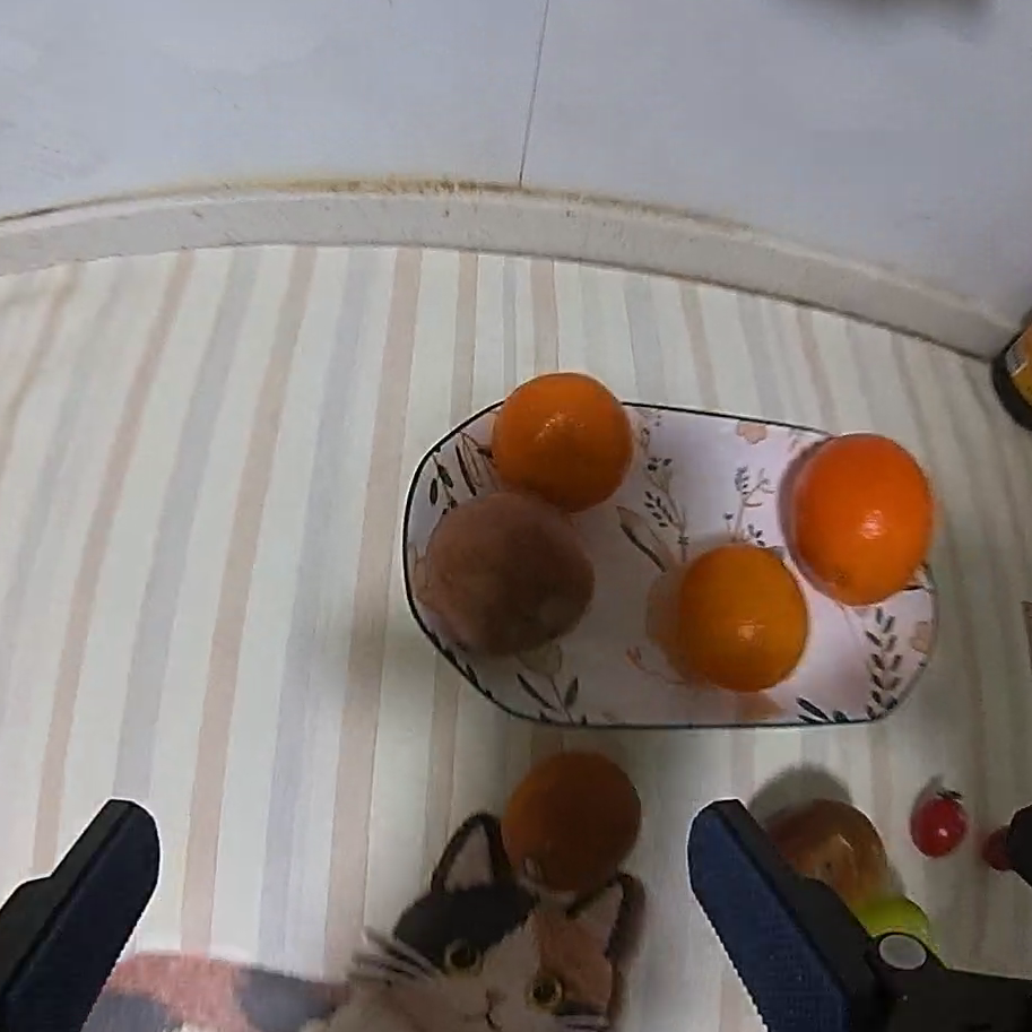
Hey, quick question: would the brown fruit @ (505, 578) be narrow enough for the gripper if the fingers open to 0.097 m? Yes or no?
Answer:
yes
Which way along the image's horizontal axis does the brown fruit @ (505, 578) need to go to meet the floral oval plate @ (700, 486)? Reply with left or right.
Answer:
right
